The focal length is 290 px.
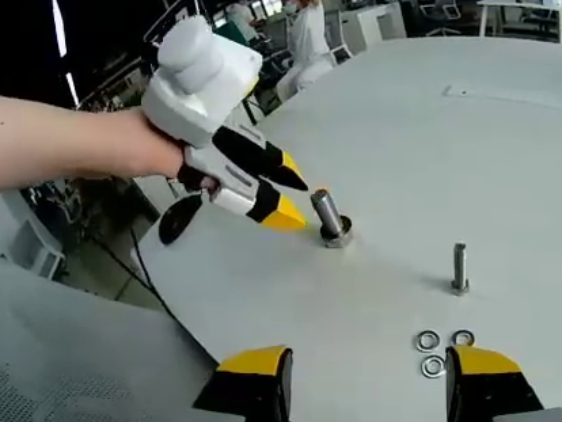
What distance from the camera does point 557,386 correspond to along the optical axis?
10.3 cm

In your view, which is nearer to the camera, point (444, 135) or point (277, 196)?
point (277, 196)

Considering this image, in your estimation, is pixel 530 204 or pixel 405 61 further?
pixel 405 61

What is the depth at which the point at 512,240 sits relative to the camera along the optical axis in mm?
207

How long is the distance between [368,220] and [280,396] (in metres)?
0.265

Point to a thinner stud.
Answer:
(459, 267)

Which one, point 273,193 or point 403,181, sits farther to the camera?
point 403,181

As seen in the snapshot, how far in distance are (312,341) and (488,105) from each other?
0.473 meters

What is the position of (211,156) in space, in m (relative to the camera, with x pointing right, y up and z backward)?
(-0.055, 0.041, -0.214)

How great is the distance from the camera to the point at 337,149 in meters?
0.464

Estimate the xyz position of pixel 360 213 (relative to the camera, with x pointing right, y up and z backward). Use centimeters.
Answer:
(9.4, -0.3, -33.3)

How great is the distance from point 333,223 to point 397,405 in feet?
0.612

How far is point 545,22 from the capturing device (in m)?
1.952

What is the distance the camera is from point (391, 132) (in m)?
0.435

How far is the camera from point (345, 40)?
3.319 meters

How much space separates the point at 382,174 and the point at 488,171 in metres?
0.142

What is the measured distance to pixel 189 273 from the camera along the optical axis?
40.9 centimetres

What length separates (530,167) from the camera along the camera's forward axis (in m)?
0.252
